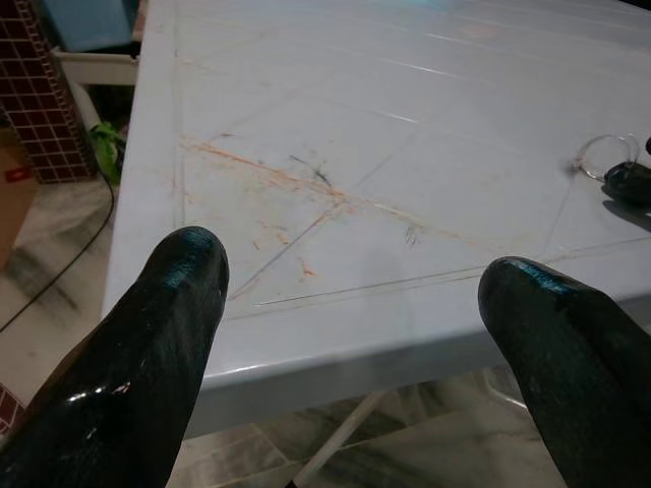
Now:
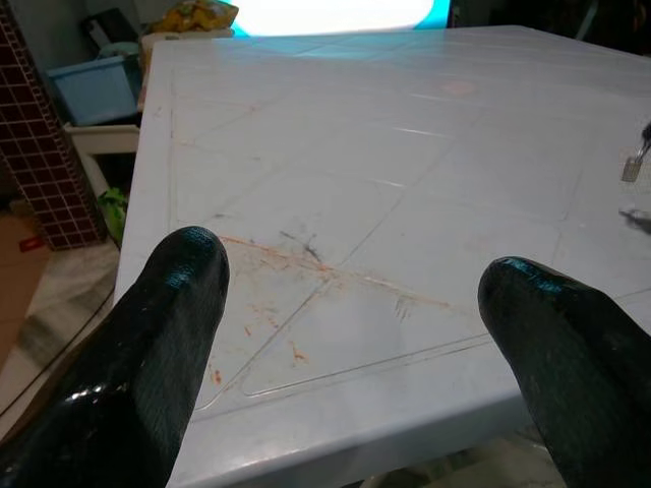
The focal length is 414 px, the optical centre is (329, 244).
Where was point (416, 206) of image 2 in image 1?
[429, 142]
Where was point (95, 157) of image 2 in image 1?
[86, 87]
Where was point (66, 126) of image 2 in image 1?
[55, 50]
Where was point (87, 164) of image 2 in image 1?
[78, 93]
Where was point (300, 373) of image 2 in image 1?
[309, 288]
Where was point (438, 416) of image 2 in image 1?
[445, 335]
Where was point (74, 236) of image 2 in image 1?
[63, 170]
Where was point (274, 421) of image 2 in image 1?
[282, 329]
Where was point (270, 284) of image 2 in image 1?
[278, 203]
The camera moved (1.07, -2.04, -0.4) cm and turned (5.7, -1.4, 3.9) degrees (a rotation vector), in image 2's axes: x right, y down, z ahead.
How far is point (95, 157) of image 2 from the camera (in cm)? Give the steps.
Same point in image 1: (86, 87)
Lens distortion: small
Without the rotation = (86, 87) rotated by (-5.7, 1.4, -3.9) degrees = (98, 150)
Parallax in y = 150 - 157 = -7 px, too small to triangulate
Depth ≈ 117.2 cm
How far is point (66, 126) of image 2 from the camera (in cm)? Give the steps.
Same point in image 1: (55, 50)
Lens distortion: small
Without the rotation = (55, 50) rotated by (-5.7, 1.4, -3.9) degrees = (69, 118)
Parallax in y = 118 - 126 = -8 px, too small to triangulate
Depth ≈ 110.6 cm
